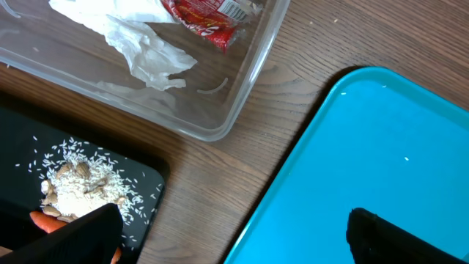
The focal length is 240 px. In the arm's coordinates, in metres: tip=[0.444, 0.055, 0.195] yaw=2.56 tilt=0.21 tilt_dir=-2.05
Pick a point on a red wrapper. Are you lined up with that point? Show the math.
Red wrapper: pixel (212, 17)
Spot straight below the gripper: (238, 119)
Offset right in the image ≈ -0.025 m
Offset up in the image ≈ 0.105 m
Image right, in the arm's axes = (cos(yaw), sin(yaw)) = (cos(2.56), sin(2.56)) = (-0.836, 0.549)
Image up, in the arm's axes = (-sin(yaw), cos(yaw)) = (-0.549, -0.836)
Move = offset right · image right + offset up · image up = -0.025 · (-0.836, 0.549) + 0.105 · (-0.549, -0.836) = (-0.037, -0.102) m
New position = tip + move = (0.444, 0.055) + (-0.037, -0.102) = (0.407, -0.047) m
Distance to move = √((-0.037)² + (-0.102)²) = 0.109 m
Lined up (within 0.02 m)? 0.109 ≥ 0.02, so no
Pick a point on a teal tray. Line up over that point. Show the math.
Teal tray: pixel (378, 158)
Spot straight below the gripper: (238, 119)
Offset right in the image ≈ 0.172 m
Offset up in the image ≈ -0.046 m
Image right, in the arm's axes = (cos(yaw), sin(yaw)) = (cos(2.56), sin(2.56)) = (-0.836, 0.549)
Image up, in the arm's axes = (-sin(yaw), cos(yaw)) = (-0.549, -0.836)
Move = offset right · image right + offset up · image up = 0.172 · (-0.836, 0.549) + (-0.046) · (-0.549, -0.836) = (-0.119, 0.133) m
New position = tip + move = (0.444, 0.055) + (-0.119, 0.133) = (0.325, 0.188) m
Distance to move = √((-0.119)² + 0.133²) = 0.178 m
Lined up before the move (within 0.02 m)? 0.178 ≥ 0.02, so no
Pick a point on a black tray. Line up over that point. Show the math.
Black tray: pixel (30, 124)
Spot straight below the gripper: (238, 119)
Offset right in the image ≈ -0.261 m
Offset up in the image ≈ -0.009 m
Image right, in the arm's axes = (cos(yaw), sin(yaw)) = (cos(2.56), sin(2.56)) = (-0.836, 0.549)
Image up, in the arm's axes = (-sin(yaw), cos(yaw)) = (-0.549, -0.836)
Move = offset right · image right + offset up · image up = -0.261 · (-0.836, 0.549) + (-0.009) · (-0.549, -0.836) = (0.223, -0.136) m
New position = tip + move = (0.444, 0.055) + (0.223, -0.136) = (0.667, -0.081) m
Distance to move = √(0.223² + (-0.136)²) = 0.261 m
Lined up before the move (within 0.02 m)? 0.261 ≥ 0.02, so no
